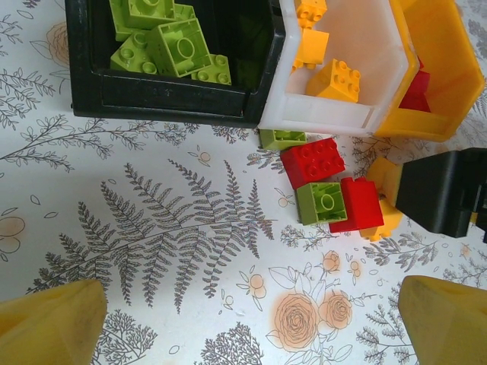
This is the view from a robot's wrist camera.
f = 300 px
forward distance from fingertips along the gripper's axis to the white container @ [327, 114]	6.8 inches
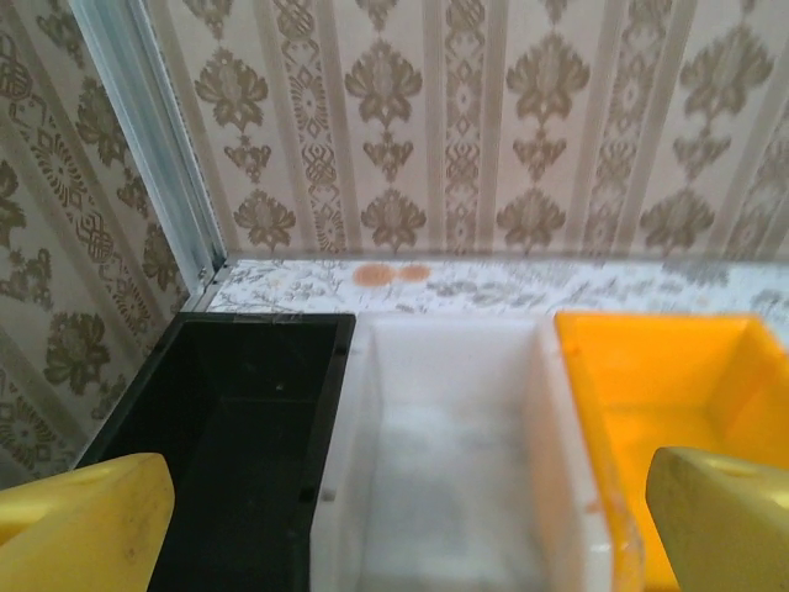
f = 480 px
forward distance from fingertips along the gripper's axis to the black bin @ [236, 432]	7.5 inches
